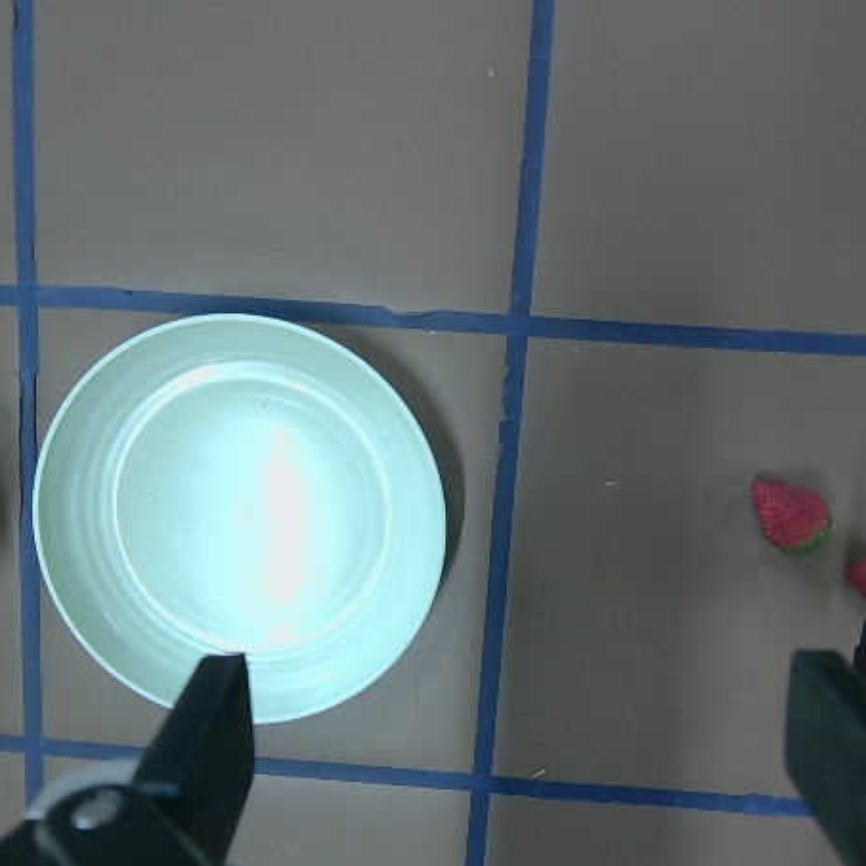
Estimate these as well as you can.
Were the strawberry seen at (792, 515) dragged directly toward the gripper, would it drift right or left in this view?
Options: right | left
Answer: left
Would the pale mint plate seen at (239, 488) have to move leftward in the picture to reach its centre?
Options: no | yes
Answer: no
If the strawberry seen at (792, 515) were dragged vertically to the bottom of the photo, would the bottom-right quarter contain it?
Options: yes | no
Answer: yes
